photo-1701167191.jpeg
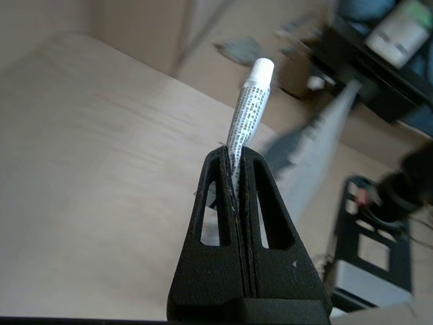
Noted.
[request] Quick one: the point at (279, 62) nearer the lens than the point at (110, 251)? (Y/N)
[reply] N
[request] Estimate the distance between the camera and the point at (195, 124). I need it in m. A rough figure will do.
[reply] approx. 0.40 metres
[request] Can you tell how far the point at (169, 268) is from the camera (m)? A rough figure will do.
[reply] approx. 0.29 metres
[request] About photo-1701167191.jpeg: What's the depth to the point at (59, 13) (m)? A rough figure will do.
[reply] approx. 0.42 metres
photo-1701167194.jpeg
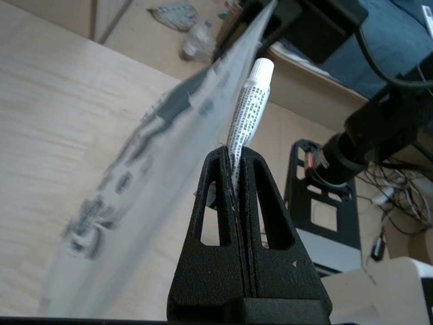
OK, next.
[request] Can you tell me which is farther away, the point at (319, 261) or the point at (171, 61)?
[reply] the point at (171, 61)
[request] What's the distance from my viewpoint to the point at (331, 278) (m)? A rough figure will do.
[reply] approx. 0.36 metres
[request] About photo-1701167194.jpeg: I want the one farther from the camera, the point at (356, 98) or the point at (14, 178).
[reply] the point at (356, 98)
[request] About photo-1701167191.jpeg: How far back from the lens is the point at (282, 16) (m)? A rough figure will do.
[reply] approx. 2.04 metres
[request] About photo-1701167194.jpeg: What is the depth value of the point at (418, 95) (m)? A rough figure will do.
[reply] approx. 0.41 metres
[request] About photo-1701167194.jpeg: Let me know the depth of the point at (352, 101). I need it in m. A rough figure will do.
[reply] approx. 1.42 metres
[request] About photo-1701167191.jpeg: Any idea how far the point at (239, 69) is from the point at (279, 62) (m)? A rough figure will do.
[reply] approx. 0.29 metres
